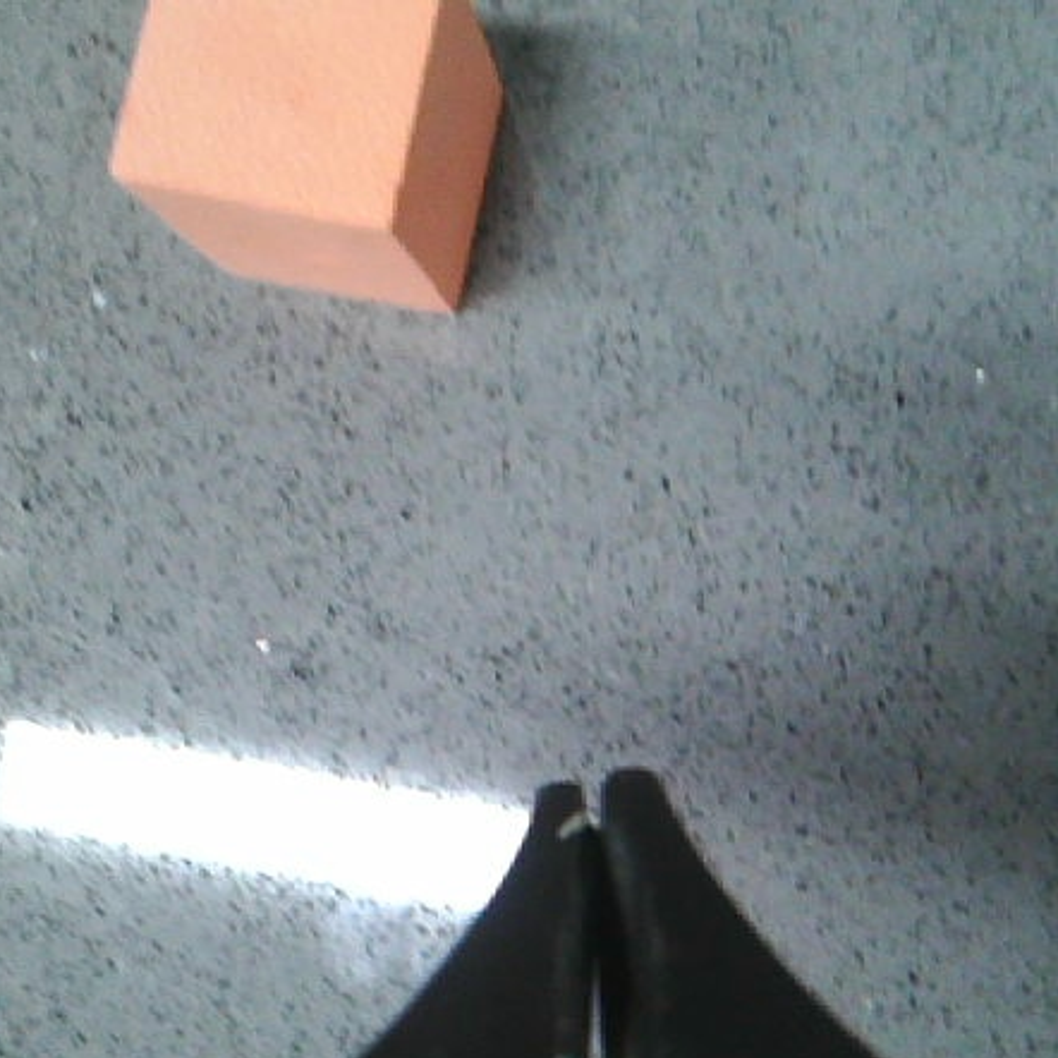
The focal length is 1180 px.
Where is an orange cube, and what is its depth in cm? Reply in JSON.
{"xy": [309, 137], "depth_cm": 23.7}
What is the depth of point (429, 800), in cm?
28.4
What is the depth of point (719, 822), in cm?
27.7
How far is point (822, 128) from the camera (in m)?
0.29
